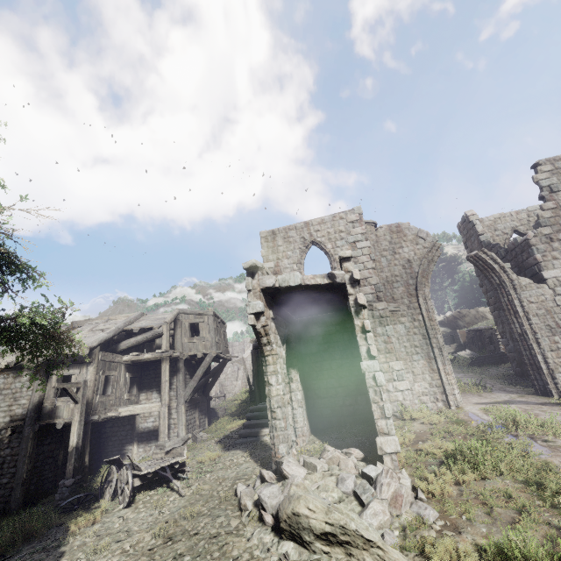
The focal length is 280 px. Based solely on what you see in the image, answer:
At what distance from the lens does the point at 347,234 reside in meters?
15.4

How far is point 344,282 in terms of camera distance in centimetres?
981

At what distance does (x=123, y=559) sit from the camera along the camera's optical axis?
19.6 ft

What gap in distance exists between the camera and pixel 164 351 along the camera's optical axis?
15383mm

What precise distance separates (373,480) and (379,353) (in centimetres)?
734

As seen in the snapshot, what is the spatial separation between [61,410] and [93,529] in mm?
6893

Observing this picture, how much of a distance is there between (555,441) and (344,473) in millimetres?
6003

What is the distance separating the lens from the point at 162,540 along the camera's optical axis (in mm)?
6406

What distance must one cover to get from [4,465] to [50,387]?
10.5 feet

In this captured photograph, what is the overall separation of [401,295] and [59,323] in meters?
13.5

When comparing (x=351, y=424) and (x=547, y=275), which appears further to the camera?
(x=547, y=275)

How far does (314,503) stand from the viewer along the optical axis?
4973mm

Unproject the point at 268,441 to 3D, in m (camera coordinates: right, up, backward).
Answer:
(-0.54, -7.36, -12.83)

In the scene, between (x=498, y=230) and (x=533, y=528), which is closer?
(x=533, y=528)

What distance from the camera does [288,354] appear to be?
12.0 metres

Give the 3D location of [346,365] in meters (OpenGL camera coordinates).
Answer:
(3.16, -4.04, -13.39)

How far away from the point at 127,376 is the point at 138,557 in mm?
11647

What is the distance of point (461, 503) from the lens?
5566 millimetres

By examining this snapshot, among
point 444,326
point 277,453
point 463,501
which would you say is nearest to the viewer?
point 463,501

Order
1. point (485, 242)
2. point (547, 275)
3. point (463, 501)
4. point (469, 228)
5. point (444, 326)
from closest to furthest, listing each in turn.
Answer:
point (463, 501)
point (547, 275)
point (485, 242)
point (469, 228)
point (444, 326)

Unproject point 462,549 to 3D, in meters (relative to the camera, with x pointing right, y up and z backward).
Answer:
(2.80, -4.13, -4.31)

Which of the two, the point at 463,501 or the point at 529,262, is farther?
the point at 529,262

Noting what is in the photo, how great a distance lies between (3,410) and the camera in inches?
496
